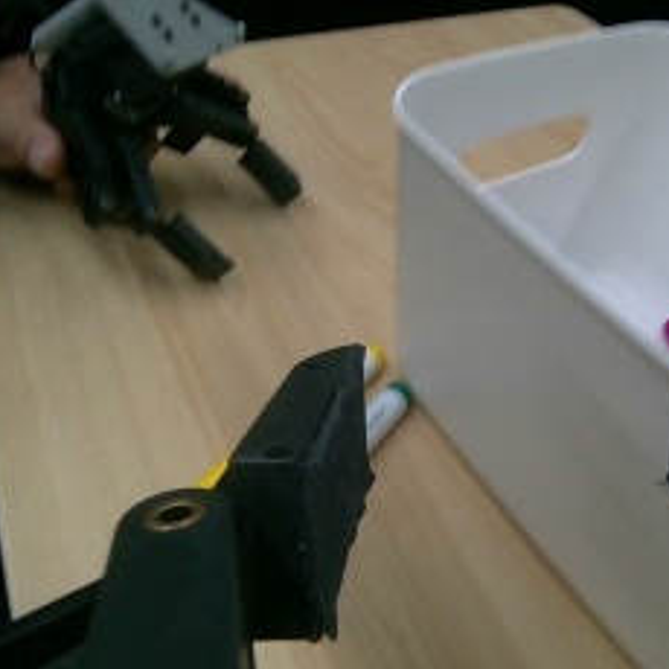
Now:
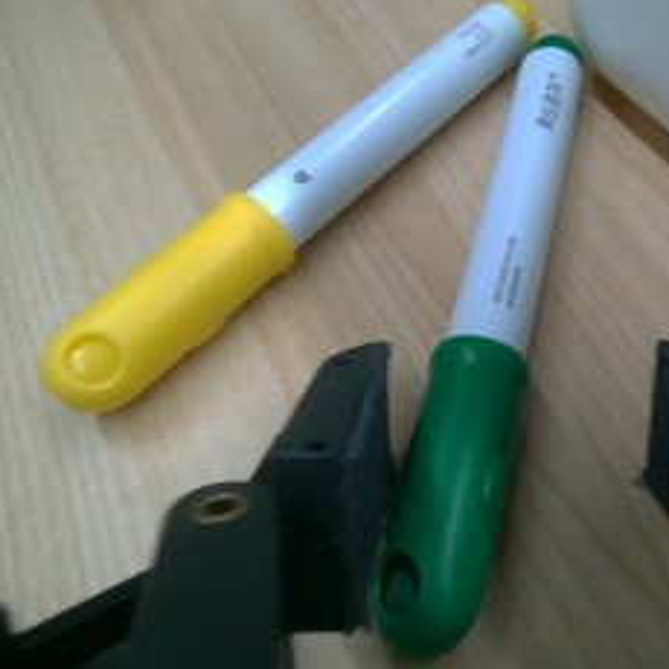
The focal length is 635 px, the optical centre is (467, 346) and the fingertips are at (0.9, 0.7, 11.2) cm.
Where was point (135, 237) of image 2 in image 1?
[178, 465]
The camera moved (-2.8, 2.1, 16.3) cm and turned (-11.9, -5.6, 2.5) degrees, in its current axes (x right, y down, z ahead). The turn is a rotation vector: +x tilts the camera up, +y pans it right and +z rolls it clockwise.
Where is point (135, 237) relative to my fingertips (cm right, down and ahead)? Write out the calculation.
Same point in image 1: (178, 465)
Lens distortion: small
Corrected for the turn = (178, 465) rotated by (11.9, 5.6, -2.5) degrees = (257, 340)
Parallax in x = 257 - 135 = 122 px
Pixels from centre = 257 - 467 = -210 px
Depth = (focal length × move right - pixels from centre × move ahead) / parallax = (635 × (-2.8) - (-210) × 16.3) / 122 = (-1778 - (-3423)) / 122 = 1645 / 122 = 13.5 cm
Right of the camera = (x - centre x) × depth / focal length = (135 - 467) × 13.5 / 635 = -7.1 cm
Down from the camera = (y - centre y) × depth / focal length = (237 - 346) × 13.5 / 635 = -2.3 cm
From the fingertips = (right, down, depth) - fingertips = (-7.1, -2.3, 13.5) - (0.9, 0.7, 11.2) = (-8.0, -3.0, 2.3) cm
Between the fingers? no
